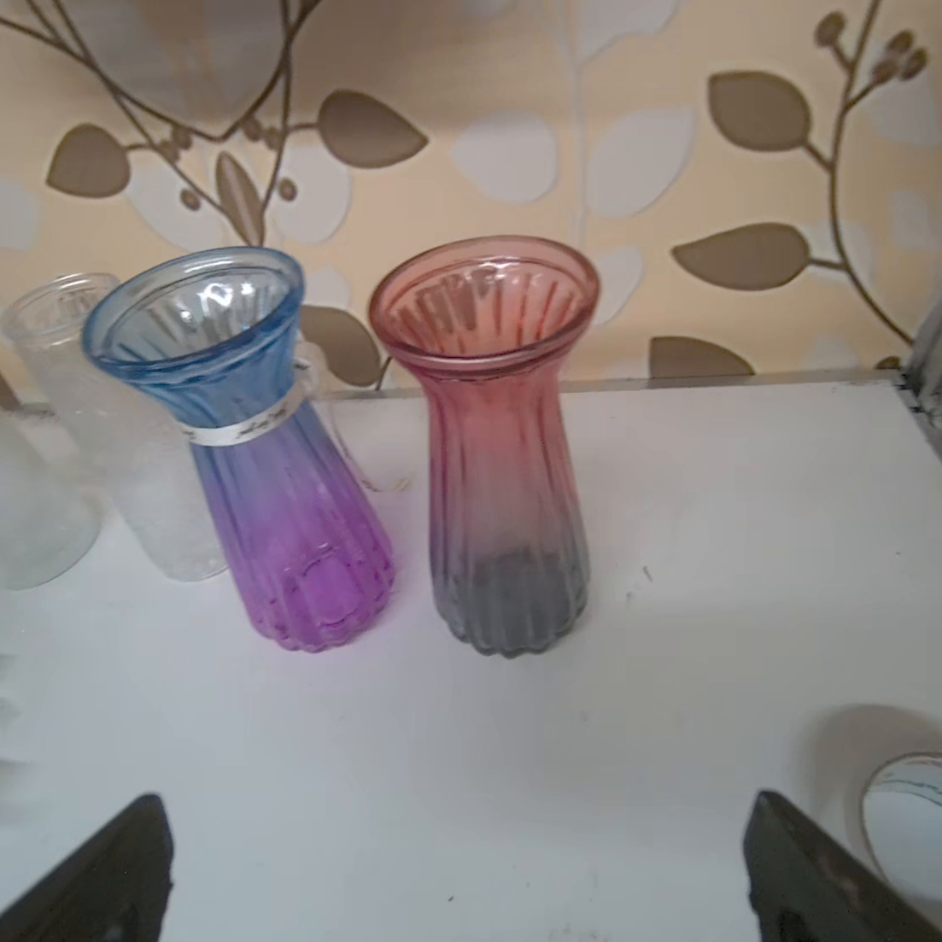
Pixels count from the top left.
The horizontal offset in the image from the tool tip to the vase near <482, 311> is 1.7 cm right.
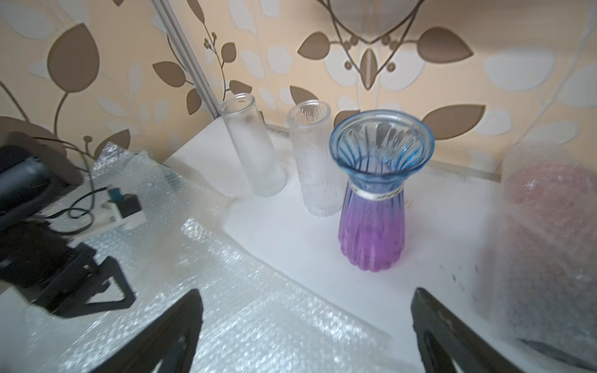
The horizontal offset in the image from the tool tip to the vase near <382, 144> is 9.3 cm right.
